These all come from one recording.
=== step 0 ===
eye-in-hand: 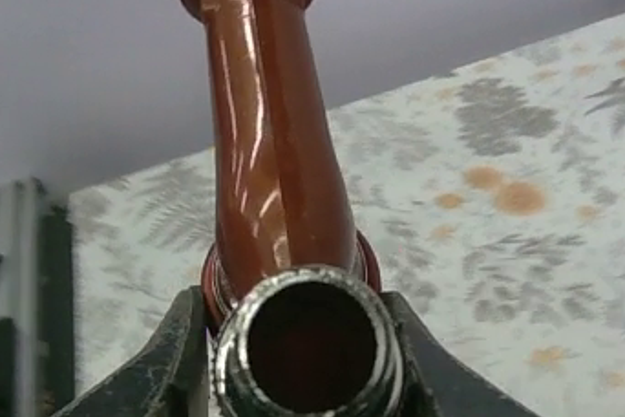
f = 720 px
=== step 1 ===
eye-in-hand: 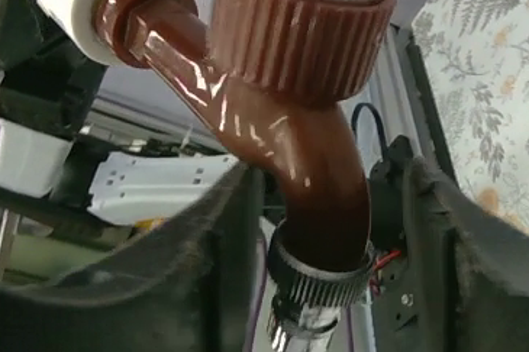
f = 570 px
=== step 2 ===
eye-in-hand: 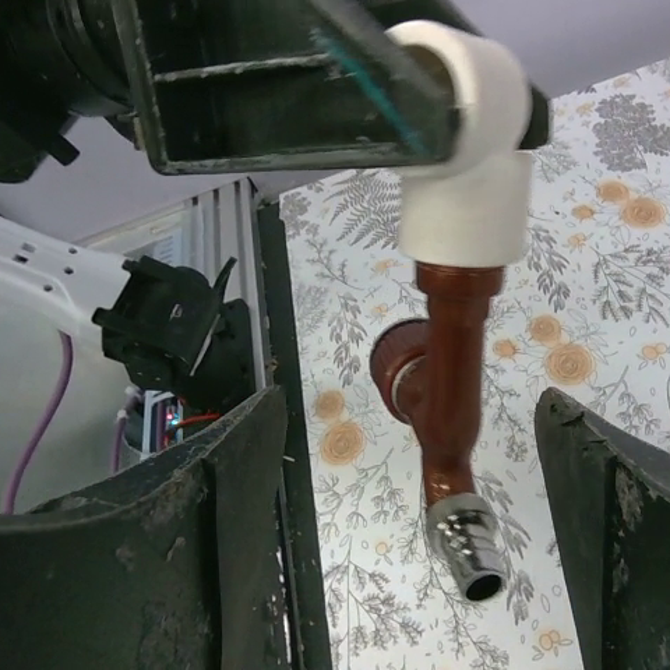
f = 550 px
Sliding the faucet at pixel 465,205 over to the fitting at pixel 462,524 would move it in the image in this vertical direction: down.
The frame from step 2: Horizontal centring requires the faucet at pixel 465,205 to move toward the left.
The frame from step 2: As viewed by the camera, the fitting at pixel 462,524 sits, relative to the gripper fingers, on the right.
